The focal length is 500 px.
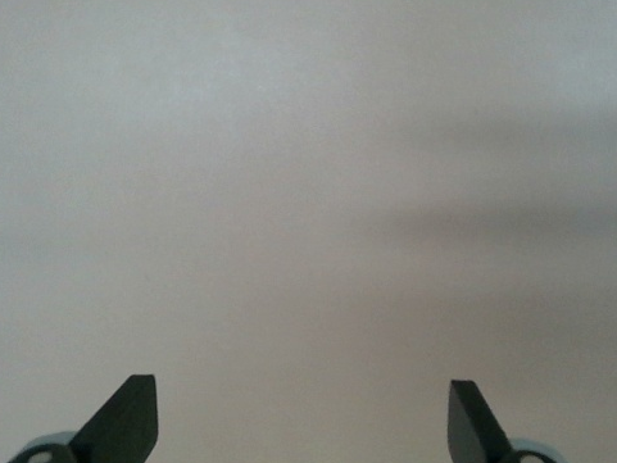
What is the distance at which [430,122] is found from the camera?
0.547 m

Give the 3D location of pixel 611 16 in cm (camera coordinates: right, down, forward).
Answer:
(32.0, -22.8, 50.1)

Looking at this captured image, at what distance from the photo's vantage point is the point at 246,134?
1.874ft

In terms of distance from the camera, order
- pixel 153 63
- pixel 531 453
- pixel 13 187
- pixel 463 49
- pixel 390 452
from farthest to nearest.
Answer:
1. pixel 390 452
2. pixel 13 187
3. pixel 153 63
4. pixel 463 49
5. pixel 531 453

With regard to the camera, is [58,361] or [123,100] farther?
[58,361]

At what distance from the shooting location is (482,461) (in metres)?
0.116

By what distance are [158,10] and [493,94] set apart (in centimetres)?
37.9

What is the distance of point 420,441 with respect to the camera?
0.650 metres

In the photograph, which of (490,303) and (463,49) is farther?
(490,303)

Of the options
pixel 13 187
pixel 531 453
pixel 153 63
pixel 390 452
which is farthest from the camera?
pixel 390 452

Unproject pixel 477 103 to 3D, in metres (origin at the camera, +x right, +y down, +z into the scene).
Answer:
(0.187, -0.142, 0.537)

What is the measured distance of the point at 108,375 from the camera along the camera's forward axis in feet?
2.197

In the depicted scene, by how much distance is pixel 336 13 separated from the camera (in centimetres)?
52.8

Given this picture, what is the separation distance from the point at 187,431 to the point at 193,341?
0.133 m

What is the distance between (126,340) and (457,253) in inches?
17.01

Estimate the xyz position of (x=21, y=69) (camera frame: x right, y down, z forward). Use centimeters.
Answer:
(-32.9, -18.6, 57.8)

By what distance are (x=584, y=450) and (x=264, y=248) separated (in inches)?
19.32

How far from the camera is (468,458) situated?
0.129 m

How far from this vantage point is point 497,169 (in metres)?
0.553

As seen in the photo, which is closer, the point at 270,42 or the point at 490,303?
the point at 270,42

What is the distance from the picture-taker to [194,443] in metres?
0.684

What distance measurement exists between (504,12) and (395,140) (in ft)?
0.579

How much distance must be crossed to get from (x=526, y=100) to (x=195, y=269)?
1.420 ft
